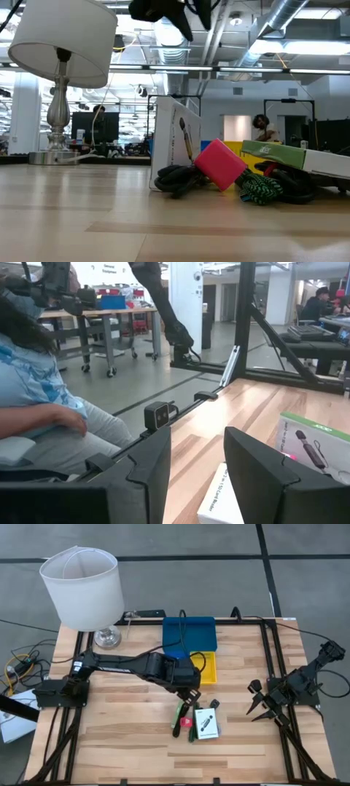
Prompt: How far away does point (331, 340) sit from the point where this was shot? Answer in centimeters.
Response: 107.6 cm.

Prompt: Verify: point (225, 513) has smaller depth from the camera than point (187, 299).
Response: Yes.

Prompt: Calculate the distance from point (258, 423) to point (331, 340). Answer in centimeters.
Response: 83.9 cm.

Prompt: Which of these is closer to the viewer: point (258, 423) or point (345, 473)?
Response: Point (345, 473).

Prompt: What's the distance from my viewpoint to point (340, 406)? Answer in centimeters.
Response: 57.7 cm.

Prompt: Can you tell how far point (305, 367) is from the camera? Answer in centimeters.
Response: 69.1 cm.

